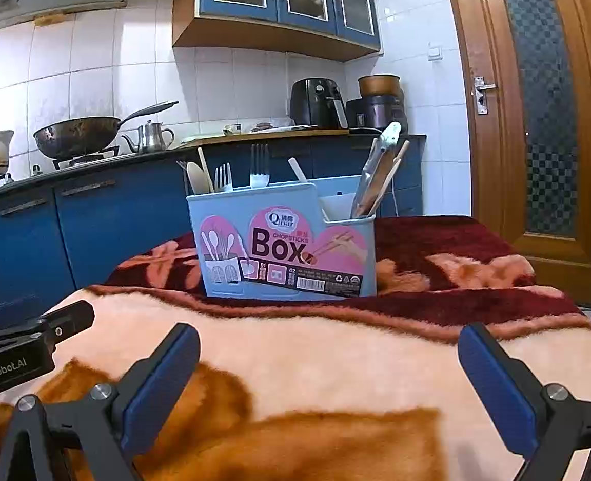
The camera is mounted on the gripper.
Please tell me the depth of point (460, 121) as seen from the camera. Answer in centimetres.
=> 132.7cm
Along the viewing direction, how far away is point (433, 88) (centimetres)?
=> 138.5cm
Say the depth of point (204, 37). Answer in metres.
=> 1.137m
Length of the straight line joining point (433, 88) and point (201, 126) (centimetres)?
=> 117.3cm
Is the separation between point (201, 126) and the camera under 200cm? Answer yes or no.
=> Yes
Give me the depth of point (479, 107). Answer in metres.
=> 1.146m
